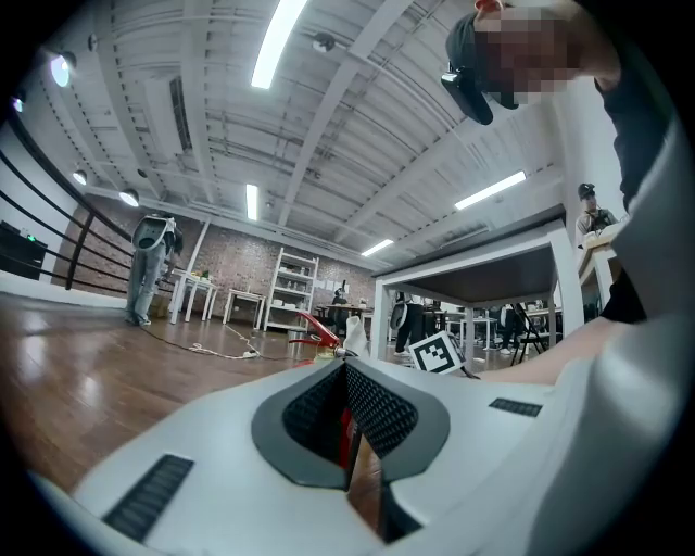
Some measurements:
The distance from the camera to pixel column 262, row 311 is 3.6 meters.
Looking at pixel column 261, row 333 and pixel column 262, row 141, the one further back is pixel column 261, row 333.
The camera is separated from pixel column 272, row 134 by 2.0 meters.
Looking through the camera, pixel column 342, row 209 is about 3.8 meters away.
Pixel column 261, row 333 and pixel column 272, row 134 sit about 3.5 meters from each other.
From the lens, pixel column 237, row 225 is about 3.9 meters away.
